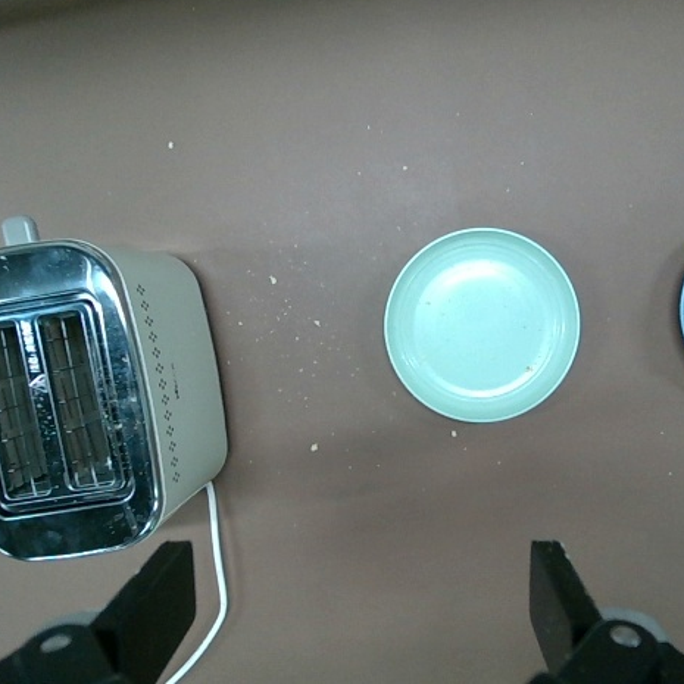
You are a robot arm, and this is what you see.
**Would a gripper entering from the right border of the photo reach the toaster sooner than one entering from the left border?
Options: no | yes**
no

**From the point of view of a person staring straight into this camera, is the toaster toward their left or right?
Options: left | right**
right

